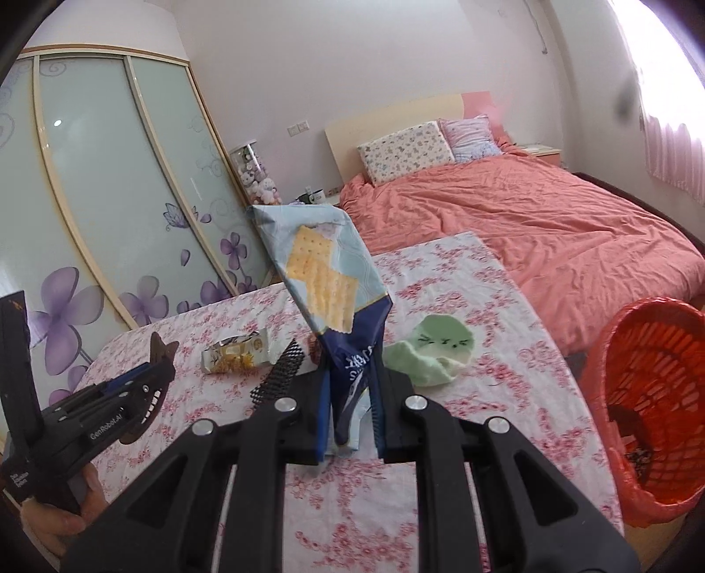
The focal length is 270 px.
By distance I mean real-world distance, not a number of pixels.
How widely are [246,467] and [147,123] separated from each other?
6.257 ft

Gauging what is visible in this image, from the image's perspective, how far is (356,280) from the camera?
11.7 centimetres

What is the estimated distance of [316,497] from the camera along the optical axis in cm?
17.9

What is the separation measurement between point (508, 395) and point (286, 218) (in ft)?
0.74

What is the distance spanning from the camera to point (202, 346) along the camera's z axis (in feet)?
1.42

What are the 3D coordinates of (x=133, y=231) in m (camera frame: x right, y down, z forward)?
(-1.084, -0.282, 1.012)

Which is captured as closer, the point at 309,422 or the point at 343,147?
the point at 309,422

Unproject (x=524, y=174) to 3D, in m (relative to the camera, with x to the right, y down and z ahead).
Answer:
(1.042, -0.682, 1.277)

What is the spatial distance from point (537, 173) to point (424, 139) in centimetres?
88.9

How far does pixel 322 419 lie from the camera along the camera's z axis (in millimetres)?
77

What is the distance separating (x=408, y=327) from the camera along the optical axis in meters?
0.31

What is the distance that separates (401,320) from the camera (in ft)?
1.07

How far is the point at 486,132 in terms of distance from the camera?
5.679 ft

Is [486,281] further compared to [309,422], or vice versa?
[486,281]

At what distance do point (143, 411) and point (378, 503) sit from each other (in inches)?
7.22

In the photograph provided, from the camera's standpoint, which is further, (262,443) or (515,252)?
(515,252)

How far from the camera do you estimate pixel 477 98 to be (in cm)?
169.0

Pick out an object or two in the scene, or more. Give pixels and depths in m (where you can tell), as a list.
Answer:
- cracker wrapper (324, 282): 0.110 m
- red bin (635, 450)
- table (507, 397): 0.197 m
